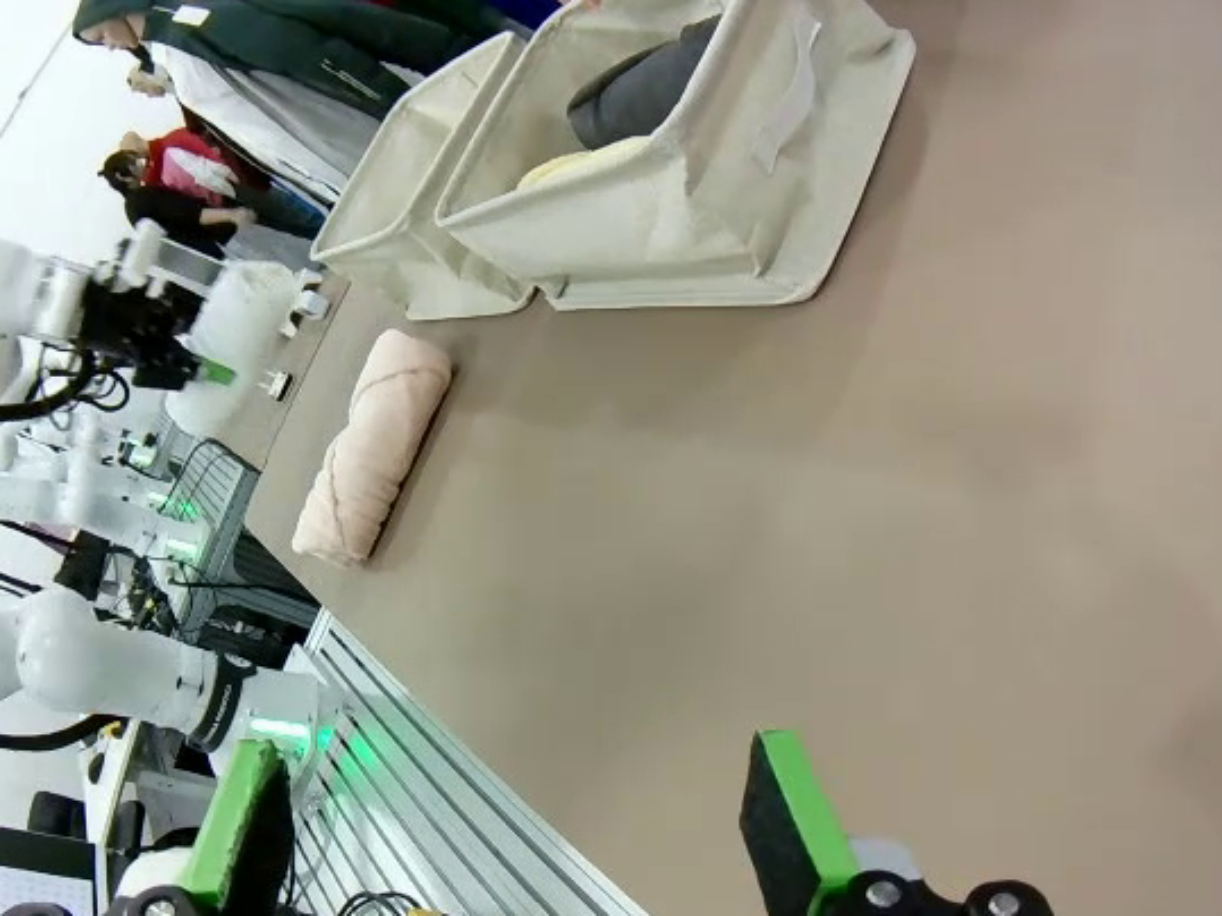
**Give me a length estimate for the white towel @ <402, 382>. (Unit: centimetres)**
21.4 cm

